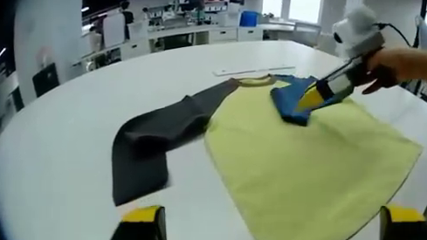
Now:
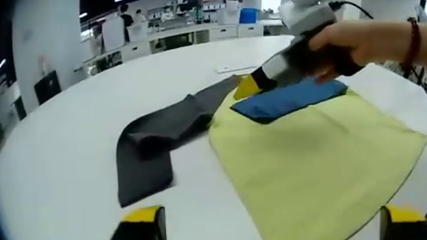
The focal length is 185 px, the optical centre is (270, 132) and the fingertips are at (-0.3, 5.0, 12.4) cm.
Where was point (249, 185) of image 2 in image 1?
[243, 188]
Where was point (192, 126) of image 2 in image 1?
[189, 127]
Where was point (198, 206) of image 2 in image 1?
[194, 208]
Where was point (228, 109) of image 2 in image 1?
[225, 112]
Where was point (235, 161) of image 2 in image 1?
[231, 165]
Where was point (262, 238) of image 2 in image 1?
out of view
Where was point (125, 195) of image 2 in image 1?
[119, 194]
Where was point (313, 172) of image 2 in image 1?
[310, 177]
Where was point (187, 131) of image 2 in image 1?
[183, 132]
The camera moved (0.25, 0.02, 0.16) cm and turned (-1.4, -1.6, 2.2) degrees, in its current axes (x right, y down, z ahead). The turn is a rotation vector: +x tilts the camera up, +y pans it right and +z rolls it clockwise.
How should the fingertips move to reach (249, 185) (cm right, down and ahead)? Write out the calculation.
Match in image 1: (243, 188)
Lens distortion: small
Corrected for the turn = (243, 188) rotated by (1.4, 1.6, -2.2) degrees = (250, 184)
Disparity in x = 250 − 249 = 1 px, too small to triangulate
Depth ≈ 21.1 cm
Right of the camera ≈ -2.5 cm
Down from the camera ≈ 6.2 cm
Offset = (right, down, depth) − fingertips = (-2.5, 6.2, 21.1) − (-0.3, 5.0, 12.4) = (-2.2, 1.2, 8.7) cm
Between the fingers? no
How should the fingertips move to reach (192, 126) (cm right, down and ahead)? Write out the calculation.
Match in image 1: (189, 127)
Lens distortion: small
Corrected for the turn = (189, 127) rotated by (1.4, 1.6, -2.2) degrees = (195, 126)
Disparity in x = 195 − 192 = 3 px, too small to triangulate
Depth ≈ 27.9 cm
Right of the camera ≈ -12.6 cm
Down from the camera ≈ -1.1 cm
Offset = (right, down, depth) − fingertips = (-12.6, -1.1, 27.9) − (-0.3, 5.0, 12.4) = (-12.3, -6.1, 15.5) cm
Between the fingers? no
